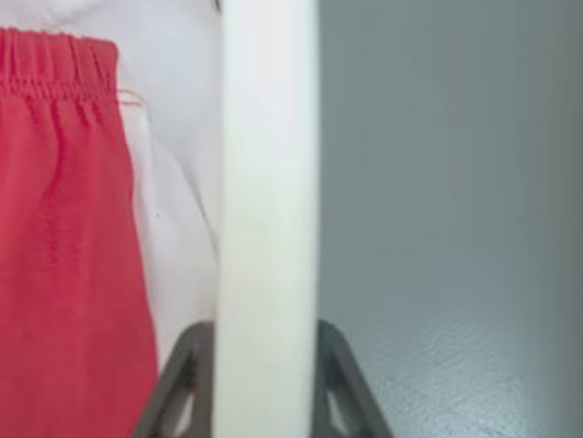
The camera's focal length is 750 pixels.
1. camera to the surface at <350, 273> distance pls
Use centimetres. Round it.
23 cm
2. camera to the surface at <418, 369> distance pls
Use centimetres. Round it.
22 cm
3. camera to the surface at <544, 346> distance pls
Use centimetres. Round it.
22 cm
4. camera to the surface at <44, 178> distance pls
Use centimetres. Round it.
17 cm
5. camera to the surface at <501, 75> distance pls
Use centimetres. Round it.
24 cm
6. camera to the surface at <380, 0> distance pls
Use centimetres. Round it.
25 cm
